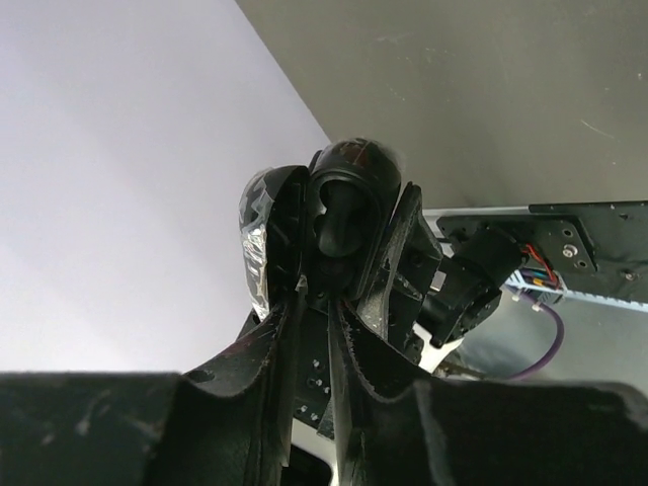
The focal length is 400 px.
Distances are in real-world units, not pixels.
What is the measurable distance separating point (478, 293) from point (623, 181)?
155 millimetres

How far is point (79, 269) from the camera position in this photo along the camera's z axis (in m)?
0.560

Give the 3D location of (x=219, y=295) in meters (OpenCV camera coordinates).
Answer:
(-0.170, 0.079, 0.643)

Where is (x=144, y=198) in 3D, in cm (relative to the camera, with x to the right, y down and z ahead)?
(-26.7, -7.1, 58.8)

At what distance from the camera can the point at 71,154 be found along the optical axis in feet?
1.794

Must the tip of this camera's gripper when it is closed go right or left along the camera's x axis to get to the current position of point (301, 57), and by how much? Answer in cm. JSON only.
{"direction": "left", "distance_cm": 2.7}

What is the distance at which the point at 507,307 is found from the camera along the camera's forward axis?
0.570 meters

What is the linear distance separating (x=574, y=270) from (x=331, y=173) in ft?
1.290

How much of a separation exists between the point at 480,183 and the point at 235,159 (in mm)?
377

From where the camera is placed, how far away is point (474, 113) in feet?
1.256

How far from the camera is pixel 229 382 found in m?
0.070

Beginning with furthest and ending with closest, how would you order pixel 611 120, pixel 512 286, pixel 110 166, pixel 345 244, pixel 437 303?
pixel 110 166 → pixel 512 286 → pixel 437 303 → pixel 611 120 → pixel 345 244

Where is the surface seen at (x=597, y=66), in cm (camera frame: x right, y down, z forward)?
(19.0, -12.5, 27.2)

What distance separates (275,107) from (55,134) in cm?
32.0

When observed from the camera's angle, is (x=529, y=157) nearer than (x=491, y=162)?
Yes

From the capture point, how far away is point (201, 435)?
0.037 meters

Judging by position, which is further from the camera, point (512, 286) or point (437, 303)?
point (512, 286)

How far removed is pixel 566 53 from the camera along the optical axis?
0.924ft

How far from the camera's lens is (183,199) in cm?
61.0

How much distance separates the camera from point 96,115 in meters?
0.555

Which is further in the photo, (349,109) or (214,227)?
(214,227)

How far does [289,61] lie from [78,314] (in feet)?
1.553

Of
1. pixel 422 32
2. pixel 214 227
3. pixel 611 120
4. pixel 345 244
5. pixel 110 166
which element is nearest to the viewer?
pixel 345 244

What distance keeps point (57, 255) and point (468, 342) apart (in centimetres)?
70.9

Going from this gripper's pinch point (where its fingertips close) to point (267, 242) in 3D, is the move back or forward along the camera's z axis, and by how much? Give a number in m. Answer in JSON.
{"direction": "back", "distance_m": 0.032}

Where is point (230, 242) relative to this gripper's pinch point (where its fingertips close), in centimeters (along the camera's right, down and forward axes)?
(-14.8, -2.6, 49.5)

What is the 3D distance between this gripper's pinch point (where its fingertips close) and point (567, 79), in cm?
27.7
